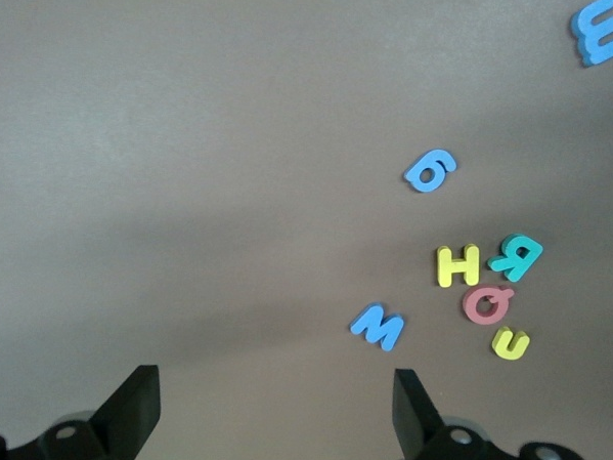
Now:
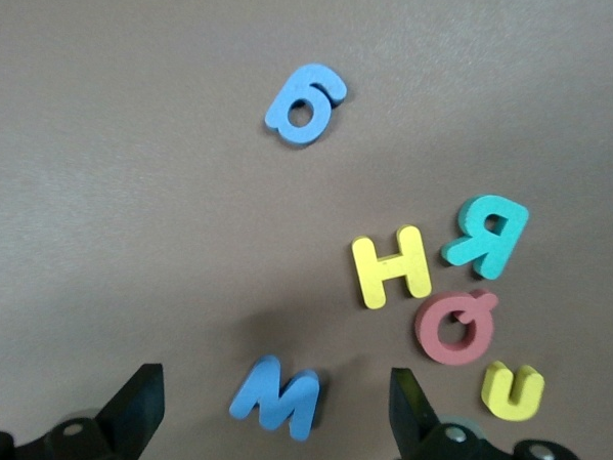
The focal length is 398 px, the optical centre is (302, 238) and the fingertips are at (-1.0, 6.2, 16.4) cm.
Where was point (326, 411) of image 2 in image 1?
[405, 337]
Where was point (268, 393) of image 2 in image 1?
[374, 323]
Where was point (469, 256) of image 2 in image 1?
[503, 267]
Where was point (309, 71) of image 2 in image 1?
[437, 153]
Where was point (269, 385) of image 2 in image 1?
[375, 319]
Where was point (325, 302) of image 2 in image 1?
[416, 279]
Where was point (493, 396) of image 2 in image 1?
[499, 345]
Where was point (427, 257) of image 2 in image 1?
[479, 264]
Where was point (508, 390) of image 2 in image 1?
[508, 343]
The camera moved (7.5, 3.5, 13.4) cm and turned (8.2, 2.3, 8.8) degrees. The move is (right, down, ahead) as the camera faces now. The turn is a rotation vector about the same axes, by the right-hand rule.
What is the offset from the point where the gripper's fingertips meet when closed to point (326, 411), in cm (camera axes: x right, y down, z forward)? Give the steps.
Same point in image 1: (405, 337)
Lens distortion: small
Without the rotation = (405, 337) rotated by (-8.2, -2.3, -8.8) degrees = (411, 382)
Parallax in x = 411 - 326 = 85 px
Pixels from centre = 411 - 302 = 109 px
Depth = (focal length * move right - pixels from centre * move ahead) / parallax = (398 * 7.5 - 109 * 13.4) / 85 = (2985 - 1460.6) / 85 = 1524.4 / 85 = 17.9 cm
Right of the camera = (x - centre x) * depth / focal length = (326 - 302) * 17.9 / 398 = 1.1 cm
Down from the camera = (y - centre y) * depth / focal length = (411 - 238) * 17.9 / 398 = 7.8 cm
Offset = (right, down, depth) - fingertips = (1.1, 7.8, 17.9) - (-1.0, 6.2, 16.4) = (2.1, 1.6, 1.5) cm
Is that point where the fingertips would close? maybe
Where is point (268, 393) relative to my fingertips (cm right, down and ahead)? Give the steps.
Same point in image 1: (374, 323)
Lens distortion: small
Without the rotation = (374, 323) rotated by (-8.2, -2.3, -8.8) degrees = (377, 372)
Parallax in x = 377 - 268 = 109 px
Pixels from centre = 377 - 302 = 75 px
Depth = (focal length * move right - pixels from centre * move ahead) / parallax = (398 * 7.5 - 75 * 13.4) / 109 = (2985 - 1005) / 109 = 1980 / 109 = 18.2 cm
Right of the camera = (x - centre x) * depth / focal length = (268 - 302) * 18.2 / 398 = -1.6 cm
Down from the camera = (y - centre y) * depth / focal length = (393 - 238) * 18.2 / 398 = 7.1 cm
Offset = (right, down, depth) - fingertips = (-1.6, 7.1, 18.2) - (-1.0, 6.2, 16.4) = (-0.6, 0.9, 1.8) cm
Is that point where the fingertips would close? no
